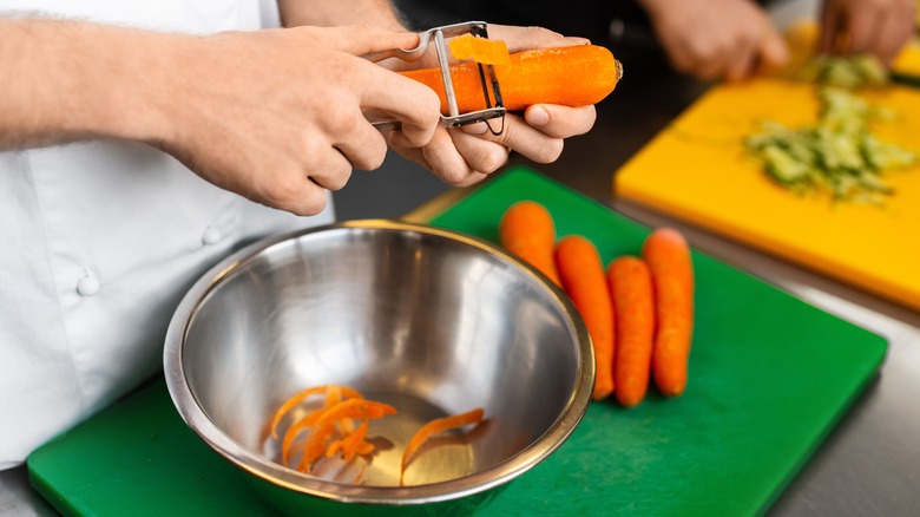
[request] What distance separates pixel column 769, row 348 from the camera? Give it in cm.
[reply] approx. 97.6 centimetres
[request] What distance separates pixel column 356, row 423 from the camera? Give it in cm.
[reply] approx. 89.3 centimetres
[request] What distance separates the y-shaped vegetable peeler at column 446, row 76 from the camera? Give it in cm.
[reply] approx. 78.0 centimetres
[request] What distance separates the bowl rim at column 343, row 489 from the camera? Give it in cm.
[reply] approx. 72.5 centimetres
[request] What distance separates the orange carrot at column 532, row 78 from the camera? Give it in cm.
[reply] approx. 81.1 centimetres
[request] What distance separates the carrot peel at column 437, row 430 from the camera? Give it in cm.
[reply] approx. 88.5 centimetres
